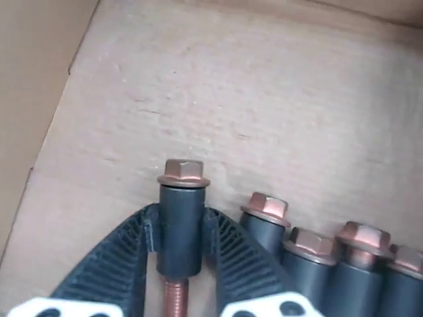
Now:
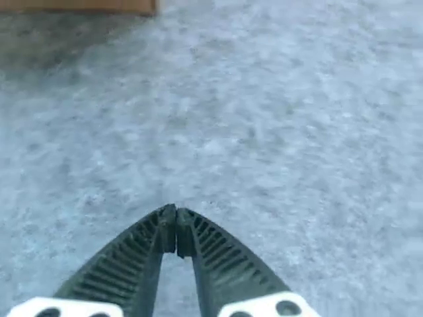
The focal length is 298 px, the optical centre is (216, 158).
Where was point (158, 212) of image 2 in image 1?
on the gripper
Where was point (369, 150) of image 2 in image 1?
out of view
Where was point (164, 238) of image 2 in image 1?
on the gripper
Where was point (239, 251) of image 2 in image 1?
on the gripper
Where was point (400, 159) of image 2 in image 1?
out of view
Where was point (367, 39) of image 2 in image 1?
out of view
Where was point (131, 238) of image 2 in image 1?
on the gripper
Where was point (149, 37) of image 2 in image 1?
out of view
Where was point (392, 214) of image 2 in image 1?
out of view
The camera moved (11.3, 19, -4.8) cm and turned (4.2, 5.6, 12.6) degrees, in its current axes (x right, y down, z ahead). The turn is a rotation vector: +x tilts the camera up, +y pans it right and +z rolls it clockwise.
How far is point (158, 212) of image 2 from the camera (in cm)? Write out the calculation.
Same point in image 1: it moves with the camera, so can't triangulate
Depth by eye ≈ 11.7 cm
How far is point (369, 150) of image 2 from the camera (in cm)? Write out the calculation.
Same point in image 1: out of view, so can't triangulate
Depth by eye ≈ 13.9 cm
